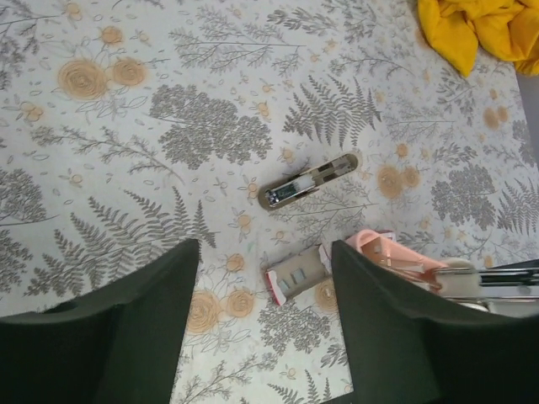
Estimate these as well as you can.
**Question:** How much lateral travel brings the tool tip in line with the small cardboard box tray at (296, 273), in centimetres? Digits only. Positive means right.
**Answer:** 3.1

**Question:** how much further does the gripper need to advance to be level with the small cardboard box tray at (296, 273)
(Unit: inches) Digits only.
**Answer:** 3.4

